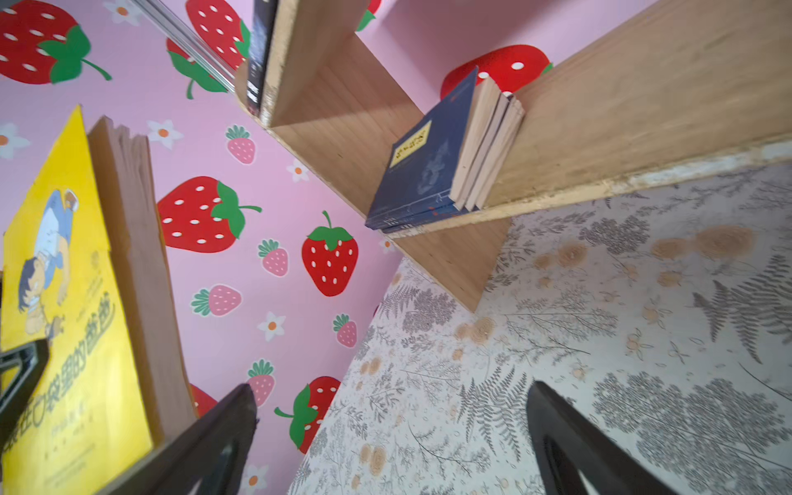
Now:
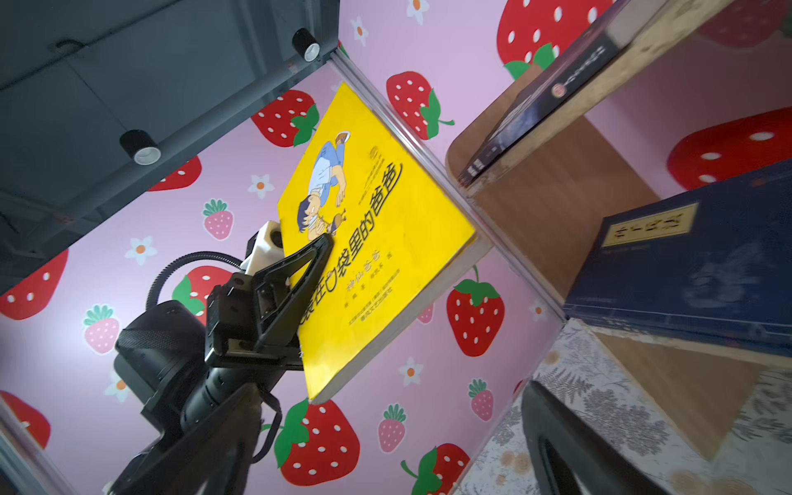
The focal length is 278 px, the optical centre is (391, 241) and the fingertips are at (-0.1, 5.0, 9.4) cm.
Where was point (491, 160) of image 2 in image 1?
[259, 81]
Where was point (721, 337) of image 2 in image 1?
[429, 211]
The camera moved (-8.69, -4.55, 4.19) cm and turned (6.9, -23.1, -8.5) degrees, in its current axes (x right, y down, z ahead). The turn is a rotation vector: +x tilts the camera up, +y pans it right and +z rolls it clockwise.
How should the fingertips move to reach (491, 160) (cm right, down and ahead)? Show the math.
In image 1: (259, 81)
Lens distortion: small
Without the rotation = (259, 81) rotated by (-6.9, 23.1, 8.5) degrees = (402, 126)
Shift in x = 402 - 491 = -89 px
Pixels from centre = 402 - 391 = 11 px
Depth = (focal length * move right - pixels from centre * move ahead) / shift = (278 * (-8.69) - 11 * 4.19) / (-89) = (-2415.82 - 46.09) / (-89) = -2461.91 / (-89) = 27.7 cm
Right of the camera: about 10.0 cm
Down from the camera: about -7.6 cm
From the fingertips = (right, down, depth) - fingertips = (10.0, -7.6, 27.7) - (-0.1, 5.0, 9.4) = (10.1, -12.6, 18.3) cm
Between the fingers? no
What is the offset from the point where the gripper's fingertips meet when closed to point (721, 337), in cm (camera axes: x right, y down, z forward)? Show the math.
In image 1: (429, 211)
Lens distortion: small
Without the rotation = (429, 211) rotated by (-6.9, 23.1, 8.5) degrees = (559, 259)
Shift in x = 559 - 721 = -162 px
Pixels from centre = 559 - 391 = 168 px
Depth = (focal length * move right - pixels from centre * move ahead) / shift = (278 * (-8.69) - 168 * 4.19) / (-162) = (-2415.82 - 703.92) / (-162) = -3119.74 / (-162) = 19.3 cm
Right of the camera: about 22.9 cm
Down from the camera: about 6.2 cm
From the fingertips = (right, down, depth) - fingertips = (22.9, 6.2, 19.3) - (-0.1, 5.0, 9.4) = (23.0, 1.2, 9.9) cm
Between the fingers? no
